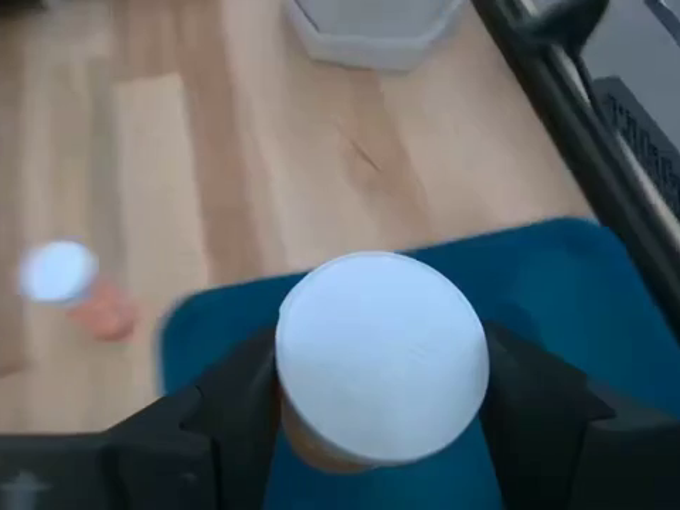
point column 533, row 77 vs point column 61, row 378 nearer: Point column 61, row 378.
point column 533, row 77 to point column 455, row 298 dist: 27.1 cm.
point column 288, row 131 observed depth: 29.7 cm.
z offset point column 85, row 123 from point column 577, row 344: 6.8 cm.
